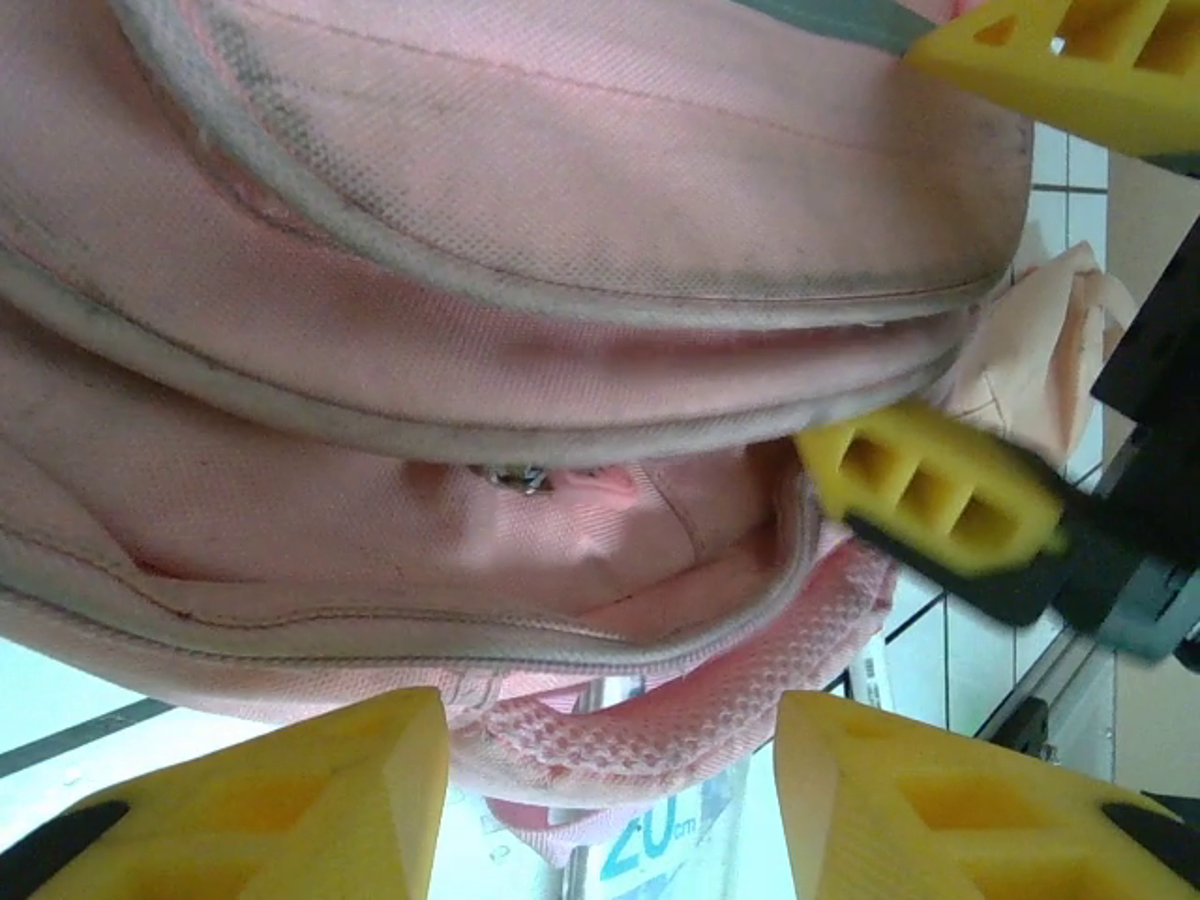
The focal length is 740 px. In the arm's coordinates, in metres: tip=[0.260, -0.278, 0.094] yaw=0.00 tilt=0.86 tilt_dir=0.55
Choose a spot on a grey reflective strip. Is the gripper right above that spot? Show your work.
Grey reflective strip: at (885, 27)
Going straight down, the gripper lands at: (485, 673)
Offset right in the image ~ 0.073 m
Offset up in the image ~ 0.112 m
Image right, in the arm's axes = (cos(yaw), sin(yaw)) = (cos(0.00), sin(0.00)) = (1.000, 0.000)
Image up, in the arm's axes = (-sin(yaw), cos(yaw)) = (0.000, 1.000)
Move = offset right * image right + offset up * image up = 0.073 * (1.000, 0.000) + 0.112 * (0.000, 1.000) = (0.073, 0.112) m
Target = tip + move = (0.260, -0.278) + (0.073, 0.112) = (0.333, -0.166) m
Distance to move = sqrt(0.073**2 + 0.112**2) = 0.134 m
Lined up (within 0.02 m)? 0.134 >= 0.02, so no
